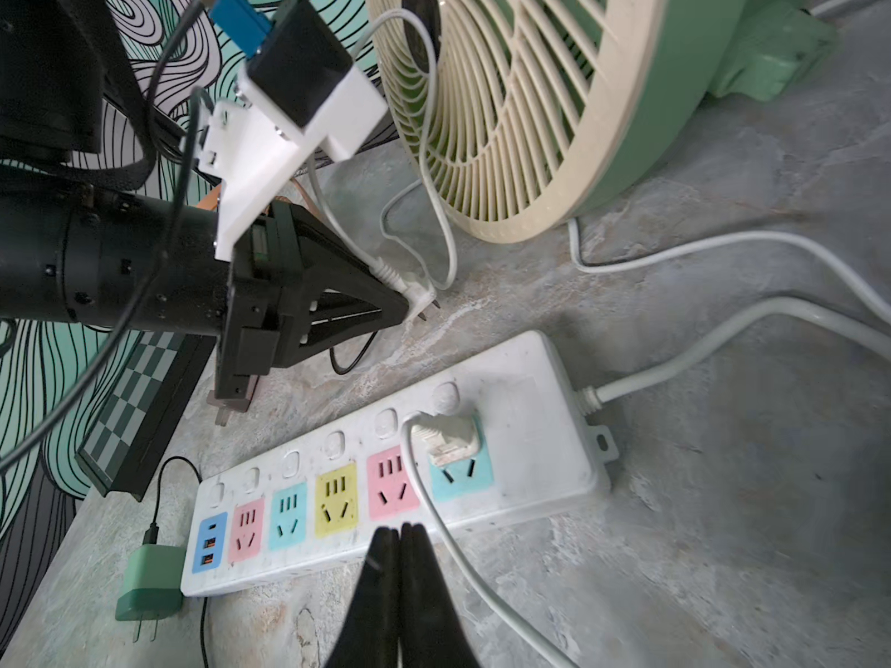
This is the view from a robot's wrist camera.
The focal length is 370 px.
Is the cream-grilled fan at pixel (x=512, y=114) located at the right of the gripper, in this picture? Write 1 for yes and 0 for no.
Answer:
1
What planar nudge makes the fingers point straight at the green adapter at pixel (x=151, y=585)? Tell me briefly.
Answer:
19.9cm to the left and 22.5cm down, roughly.
How far should I advance the hand so its fingertips are level with the white plug at pixel (x=420, y=295)? Tell me briefly.
Answer:
16.6cm.
Compared with the jaws, is the white plug at pixel (x=420, y=295) on the left or the right? Tell me briefly.
Answer:
Easy: right.
how far do the fingers have to go forward to get to the power strip at pixel (x=530, y=393)
Tell me briefly.
Answer:
That'd be 9.0cm.
If I want the jaws centered on the cream-grilled fan at pixel (x=512, y=114) vertically in the wrist view, how far up or down do I go? Tell me briefly.
Answer:
Shift 9.3cm up to line up.
